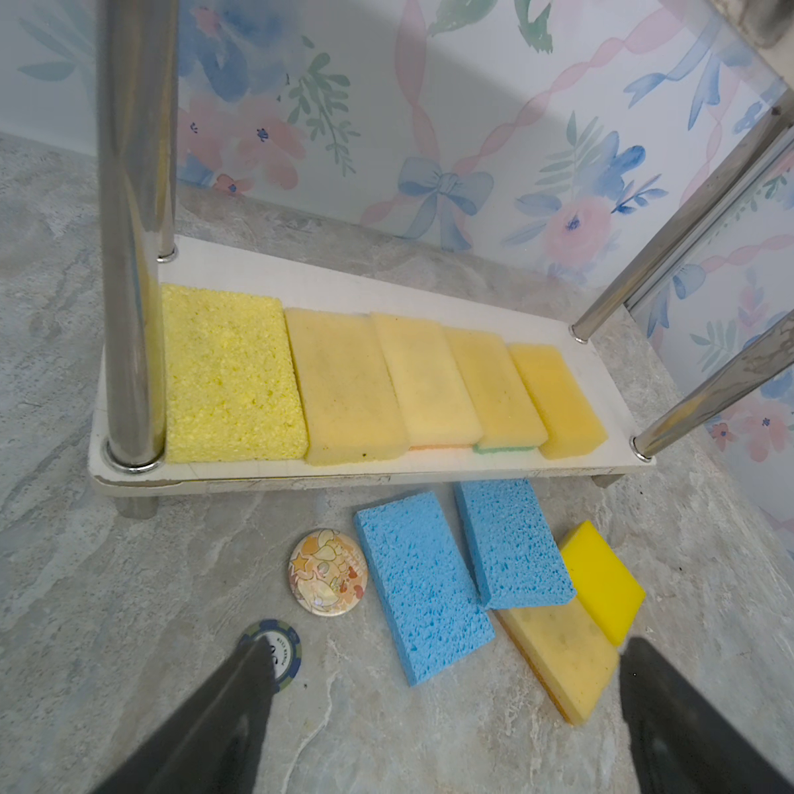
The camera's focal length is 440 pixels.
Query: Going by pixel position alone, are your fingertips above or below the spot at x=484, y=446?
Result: Below.
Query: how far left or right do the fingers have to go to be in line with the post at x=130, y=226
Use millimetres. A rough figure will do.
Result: 96 millimetres to the left.
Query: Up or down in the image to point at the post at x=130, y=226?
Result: Up.
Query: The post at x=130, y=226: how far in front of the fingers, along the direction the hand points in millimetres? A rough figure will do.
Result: 86 millimetres.
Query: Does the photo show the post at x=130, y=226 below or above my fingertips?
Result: Above.
